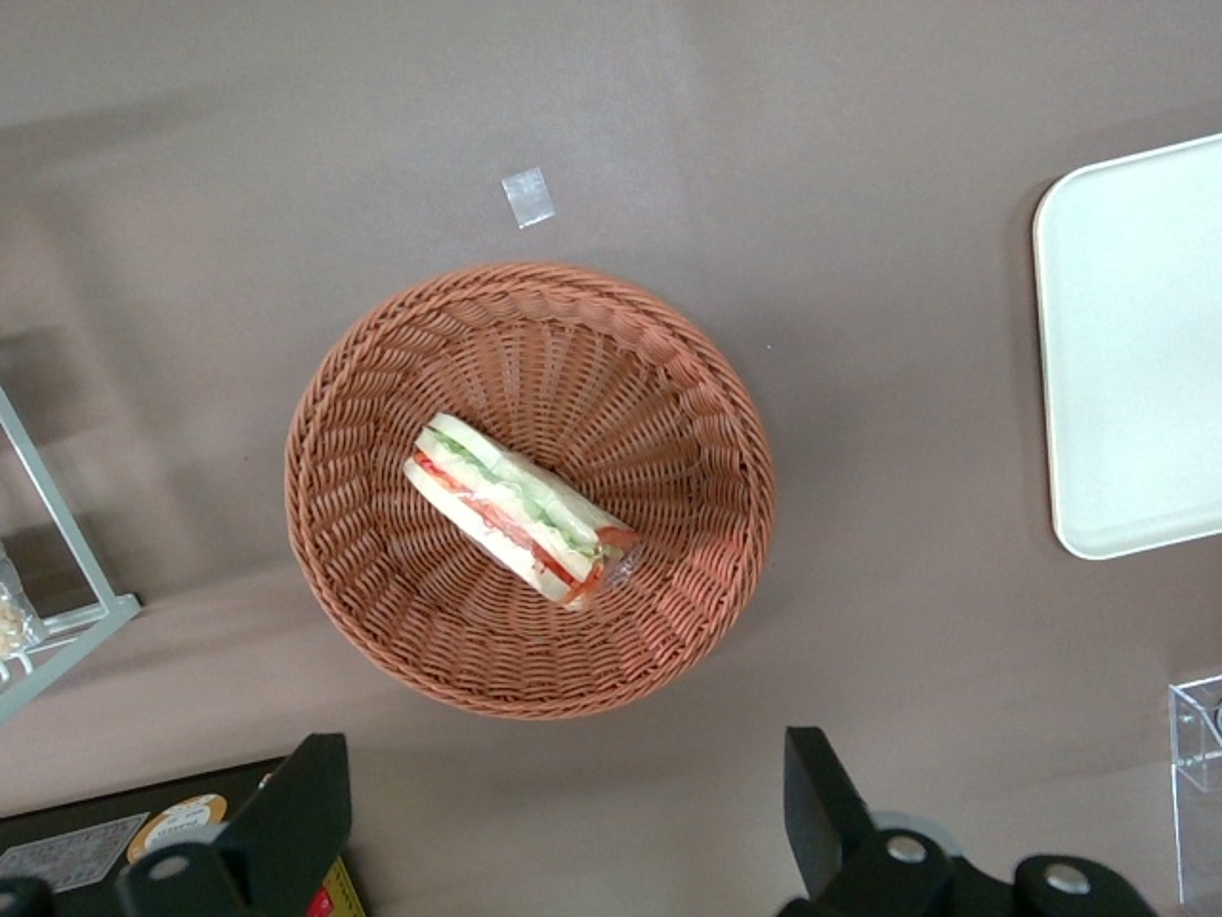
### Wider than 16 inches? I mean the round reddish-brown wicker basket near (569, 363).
No.

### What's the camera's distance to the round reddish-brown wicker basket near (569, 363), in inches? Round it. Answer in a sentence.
From the lens, the round reddish-brown wicker basket near (569, 363) is about 18 inches away.

